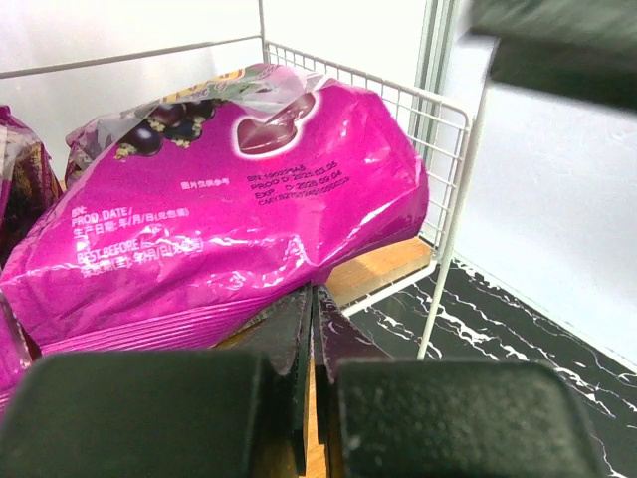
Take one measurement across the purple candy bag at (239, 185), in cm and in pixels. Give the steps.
Real size ≈ 12.9 cm
Endpoints: (13, 309), (385, 106)
Apparent size = √((385 − 13)² + (309 − 106)²) = 424 px
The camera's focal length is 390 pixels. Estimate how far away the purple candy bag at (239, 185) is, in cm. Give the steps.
Depth = focal length × real size ÷ apparent size = 390 × 12.9 ÷ 424 = 11.9 cm
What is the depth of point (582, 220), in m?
0.454
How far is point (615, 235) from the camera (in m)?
0.431
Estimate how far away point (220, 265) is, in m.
0.112
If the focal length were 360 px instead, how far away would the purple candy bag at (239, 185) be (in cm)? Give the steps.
Depth = focal length × real size ÷ apparent size = 360 × 12.9 ÷ 424 = 11.0 cm
